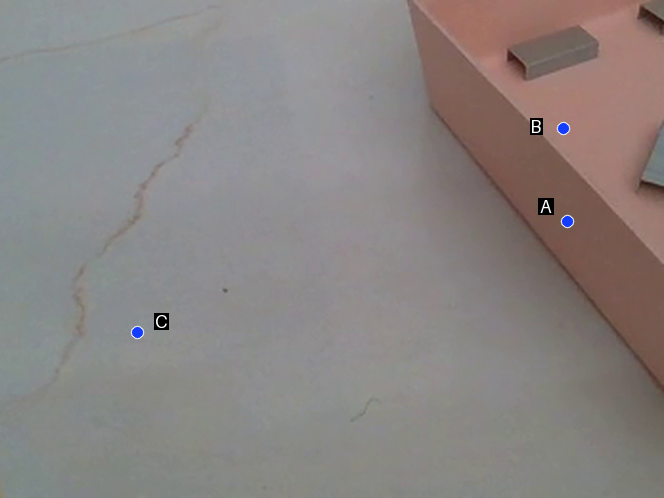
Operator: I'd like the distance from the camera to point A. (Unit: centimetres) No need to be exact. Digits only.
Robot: 17
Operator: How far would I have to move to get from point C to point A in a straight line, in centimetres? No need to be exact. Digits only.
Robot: 11
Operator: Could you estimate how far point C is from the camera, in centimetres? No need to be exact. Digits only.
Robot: 19
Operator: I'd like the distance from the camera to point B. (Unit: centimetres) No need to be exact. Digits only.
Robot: 22
